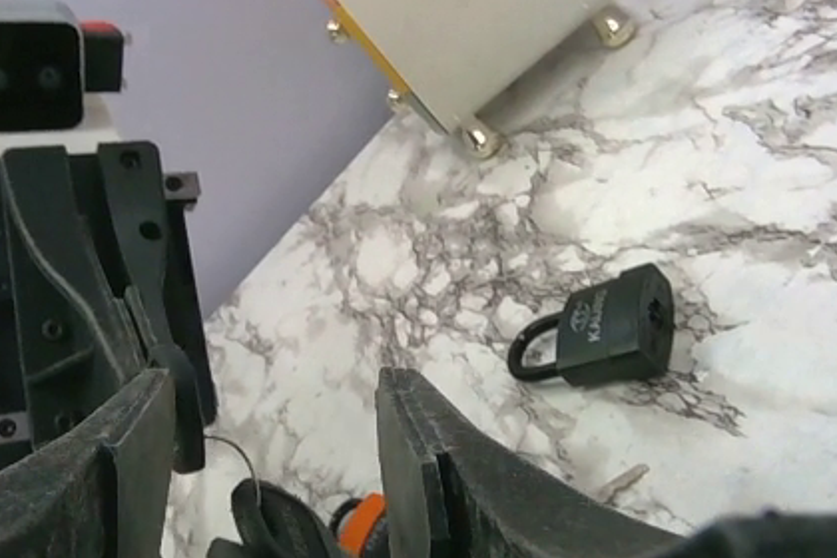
- Which side of the fingers is the black padlock at (616, 327) on, and how far over, in cm? Answer in a sentence.
- The sideways correction needed to align the end effector with the black padlock at (616, 327) is 15.1 cm to the right.
- Advance the TCP 5 cm along its approach direction: would it remain short of the black padlock at (616, 327)?
- yep
